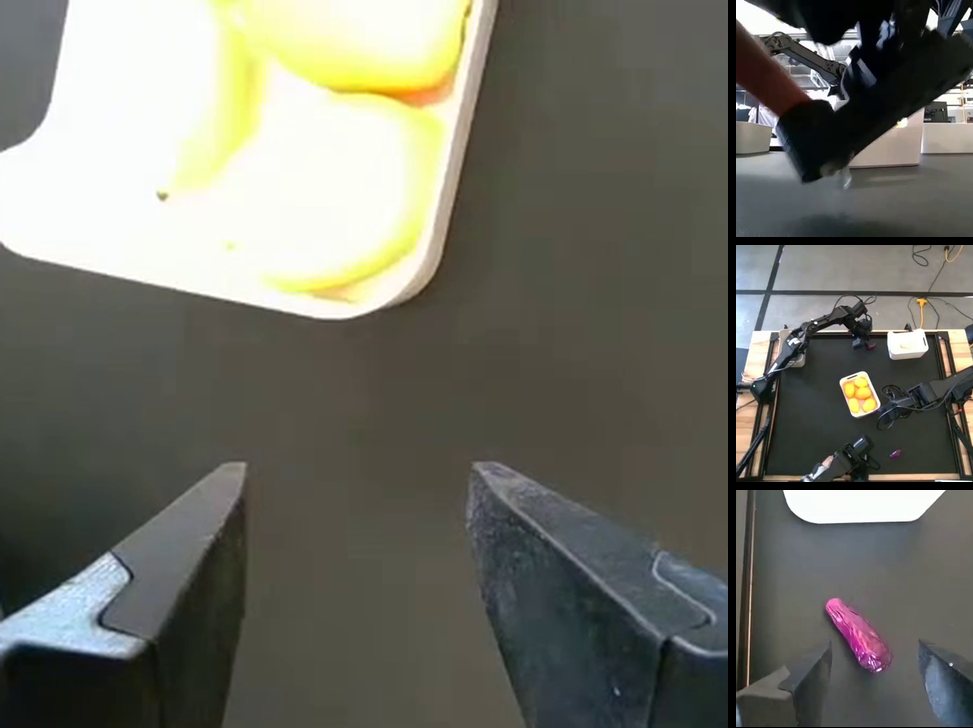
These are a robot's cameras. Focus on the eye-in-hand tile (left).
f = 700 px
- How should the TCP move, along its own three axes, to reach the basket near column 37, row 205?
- Left by 3.8 inches / up by 1.3 inches / forward by 5.0 inches
